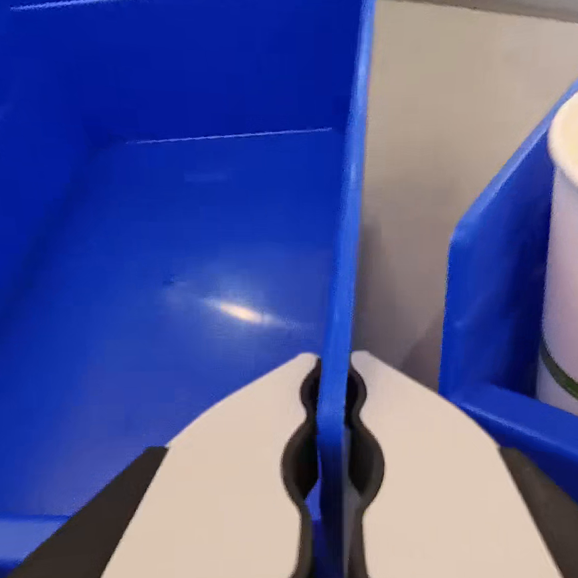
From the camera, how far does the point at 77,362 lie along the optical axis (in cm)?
25.7

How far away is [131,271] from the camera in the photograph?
11.58 inches

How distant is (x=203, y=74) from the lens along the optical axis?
34.0 centimetres

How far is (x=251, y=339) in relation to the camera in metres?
0.247

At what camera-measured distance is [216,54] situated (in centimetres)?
33.1

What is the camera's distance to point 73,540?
0.074 metres

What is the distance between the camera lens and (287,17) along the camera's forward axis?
0.312 meters
